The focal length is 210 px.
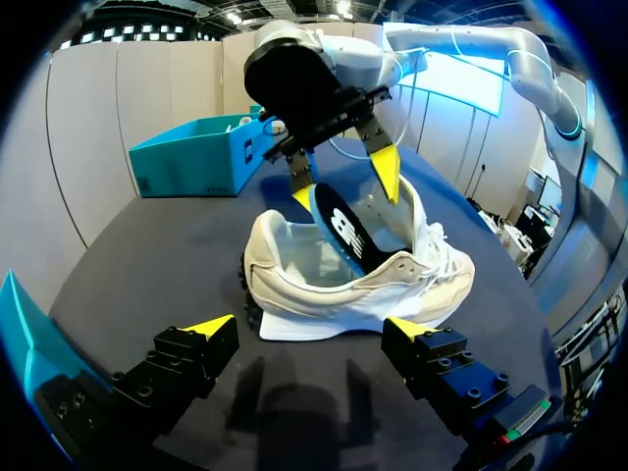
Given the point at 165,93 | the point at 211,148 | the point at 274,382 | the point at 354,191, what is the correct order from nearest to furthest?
the point at 274,382 → the point at 211,148 → the point at 354,191 → the point at 165,93

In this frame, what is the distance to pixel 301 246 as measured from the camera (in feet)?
0.686

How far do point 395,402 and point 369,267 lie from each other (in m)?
0.143

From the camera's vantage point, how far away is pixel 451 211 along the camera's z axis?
43.7cm

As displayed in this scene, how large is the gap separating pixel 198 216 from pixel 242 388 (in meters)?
0.314

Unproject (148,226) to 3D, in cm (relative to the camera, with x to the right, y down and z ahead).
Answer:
(-33.1, -2.9, 32.6)

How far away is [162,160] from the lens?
34.7 cm

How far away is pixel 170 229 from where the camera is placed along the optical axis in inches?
12.68

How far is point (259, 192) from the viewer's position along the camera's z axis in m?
0.432

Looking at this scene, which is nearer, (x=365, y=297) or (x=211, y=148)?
(x=365, y=297)

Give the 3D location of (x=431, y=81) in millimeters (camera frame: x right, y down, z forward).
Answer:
(931, -1236, 1053)

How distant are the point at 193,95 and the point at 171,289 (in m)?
2.624

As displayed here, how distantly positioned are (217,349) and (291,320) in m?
0.108

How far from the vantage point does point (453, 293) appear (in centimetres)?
18.8

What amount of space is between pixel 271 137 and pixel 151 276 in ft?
1.892

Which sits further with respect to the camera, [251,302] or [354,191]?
[354,191]

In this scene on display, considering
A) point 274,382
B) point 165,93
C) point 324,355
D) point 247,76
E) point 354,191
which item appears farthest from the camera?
point 165,93

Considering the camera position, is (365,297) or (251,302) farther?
(251,302)

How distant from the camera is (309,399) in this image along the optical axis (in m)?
0.150

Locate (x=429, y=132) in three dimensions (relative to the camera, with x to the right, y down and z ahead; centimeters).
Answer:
(122.5, -112.1, 169.6)

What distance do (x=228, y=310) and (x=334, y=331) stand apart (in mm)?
122

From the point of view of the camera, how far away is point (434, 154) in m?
1.822

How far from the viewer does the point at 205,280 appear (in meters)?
0.248
